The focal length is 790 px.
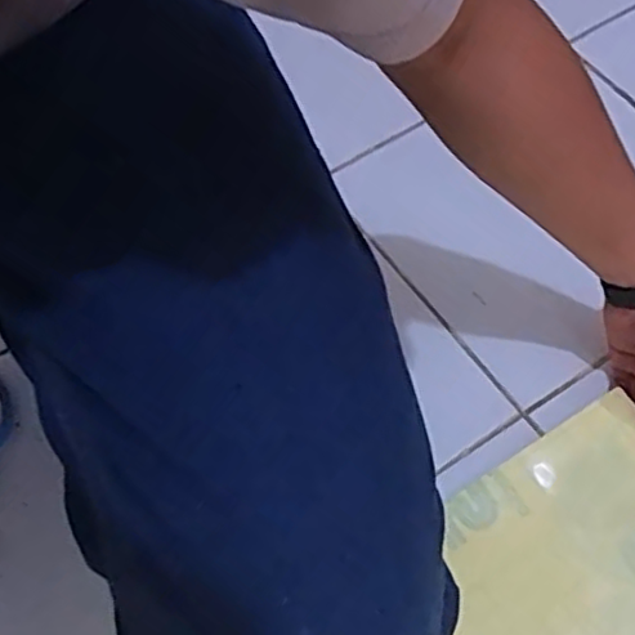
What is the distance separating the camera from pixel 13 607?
58.3 cm

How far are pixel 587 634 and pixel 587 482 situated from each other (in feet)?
0.37

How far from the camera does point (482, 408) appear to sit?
625 mm

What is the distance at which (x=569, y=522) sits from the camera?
560mm

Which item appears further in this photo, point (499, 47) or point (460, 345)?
point (460, 345)

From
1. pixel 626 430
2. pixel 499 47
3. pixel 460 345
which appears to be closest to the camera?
pixel 499 47

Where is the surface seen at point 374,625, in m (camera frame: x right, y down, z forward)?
(0.021, 0.113, 0.278)

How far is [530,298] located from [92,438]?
44.7 centimetres

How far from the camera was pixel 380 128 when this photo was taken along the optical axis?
30.39 inches

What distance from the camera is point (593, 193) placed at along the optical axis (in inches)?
18.50

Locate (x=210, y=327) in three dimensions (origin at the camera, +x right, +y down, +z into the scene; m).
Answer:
(-0.041, 0.005, 0.316)

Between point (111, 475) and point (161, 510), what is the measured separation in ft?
0.10

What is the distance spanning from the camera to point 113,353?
0.32 m

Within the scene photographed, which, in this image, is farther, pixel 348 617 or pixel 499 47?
pixel 499 47

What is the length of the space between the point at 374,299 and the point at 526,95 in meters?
0.15

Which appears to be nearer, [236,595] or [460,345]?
[236,595]

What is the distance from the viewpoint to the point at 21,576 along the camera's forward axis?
0.59m

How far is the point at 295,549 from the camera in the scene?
0.926 ft

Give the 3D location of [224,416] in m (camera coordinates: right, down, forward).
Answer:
(-0.035, 0.038, 0.301)

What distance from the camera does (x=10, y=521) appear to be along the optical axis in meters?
0.61

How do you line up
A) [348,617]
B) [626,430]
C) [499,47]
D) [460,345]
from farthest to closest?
[460,345] → [626,430] → [499,47] → [348,617]

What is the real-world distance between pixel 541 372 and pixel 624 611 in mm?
199
